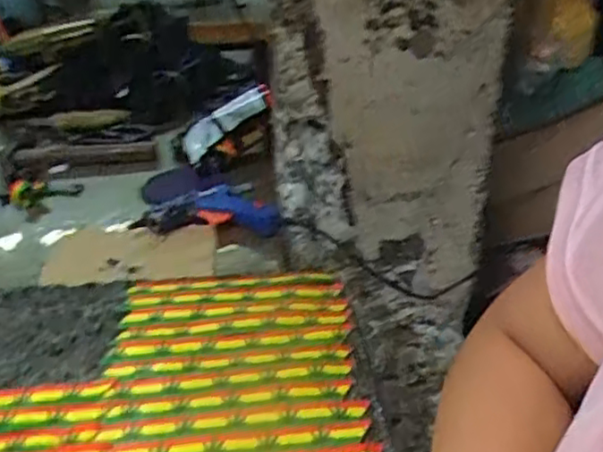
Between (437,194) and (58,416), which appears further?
(437,194)

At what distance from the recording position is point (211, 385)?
0.455 m

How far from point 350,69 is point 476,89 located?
12.2 cm

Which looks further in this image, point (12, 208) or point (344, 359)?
point (12, 208)

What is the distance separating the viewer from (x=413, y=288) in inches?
28.30

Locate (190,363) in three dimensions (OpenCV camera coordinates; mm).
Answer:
(-80, 98, 477)

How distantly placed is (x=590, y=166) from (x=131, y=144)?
0.656 metres

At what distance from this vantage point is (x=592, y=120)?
0.805 m

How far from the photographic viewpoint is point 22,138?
939mm

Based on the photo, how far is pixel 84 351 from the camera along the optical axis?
490mm

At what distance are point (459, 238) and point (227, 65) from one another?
64.4 cm

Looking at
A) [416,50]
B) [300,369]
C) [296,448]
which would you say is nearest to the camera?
[296,448]

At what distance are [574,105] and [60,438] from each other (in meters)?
0.655

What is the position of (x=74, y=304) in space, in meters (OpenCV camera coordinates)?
(-0.184, 0.064, 0.542)

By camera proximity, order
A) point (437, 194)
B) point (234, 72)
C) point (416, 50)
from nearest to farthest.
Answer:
1. point (416, 50)
2. point (437, 194)
3. point (234, 72)

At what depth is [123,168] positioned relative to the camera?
0.848m

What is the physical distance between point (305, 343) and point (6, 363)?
216 mm

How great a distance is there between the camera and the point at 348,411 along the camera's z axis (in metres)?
0.437

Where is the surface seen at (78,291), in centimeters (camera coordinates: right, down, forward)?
(-18.8, 5.5, 56.2)

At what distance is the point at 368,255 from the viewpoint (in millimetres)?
702

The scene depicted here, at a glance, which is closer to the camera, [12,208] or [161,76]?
[12,208]

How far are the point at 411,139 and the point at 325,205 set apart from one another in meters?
0.116

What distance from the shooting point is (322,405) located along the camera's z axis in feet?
1.441
